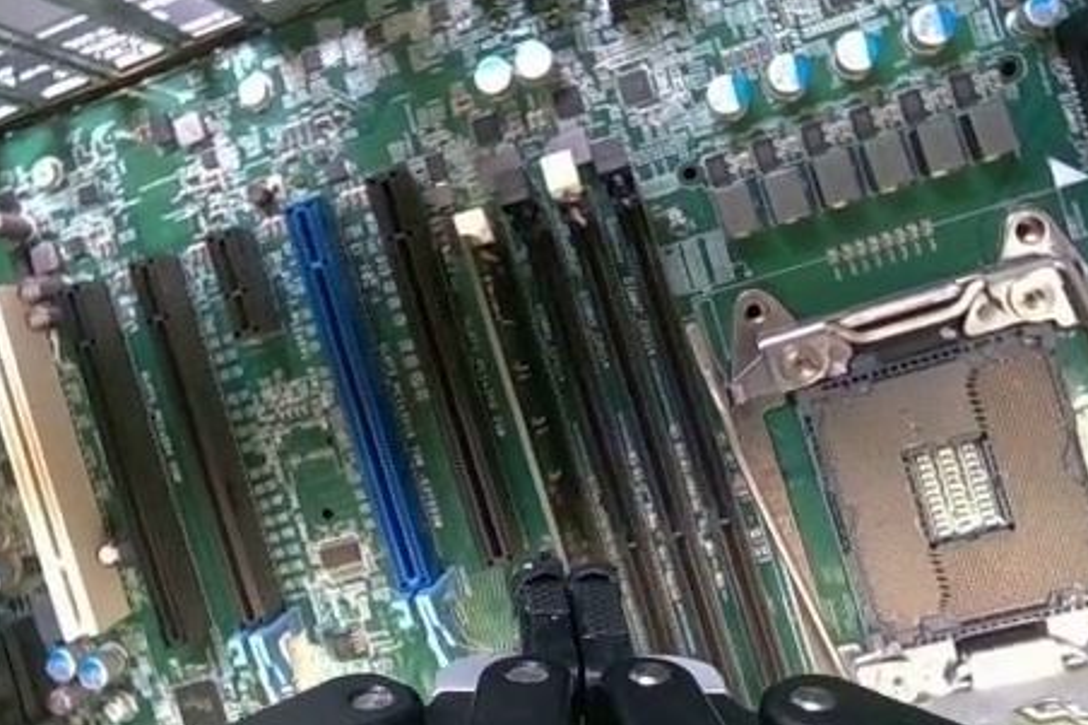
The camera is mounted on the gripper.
[request] width of the empty CPU socket in inches?
[reply] 1.9
[request] Looking at this photo, what's the depth of the empty CPU socket in inches?
[reply] 7.7
